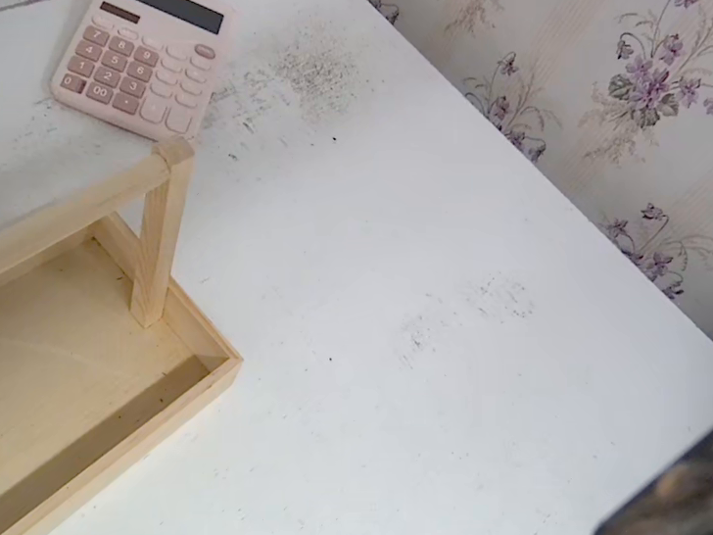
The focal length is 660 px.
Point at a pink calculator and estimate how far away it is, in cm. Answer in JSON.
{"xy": [143, 61], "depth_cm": 55.5}
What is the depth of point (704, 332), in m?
0.719
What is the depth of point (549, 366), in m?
0.560
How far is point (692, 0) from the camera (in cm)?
59.5
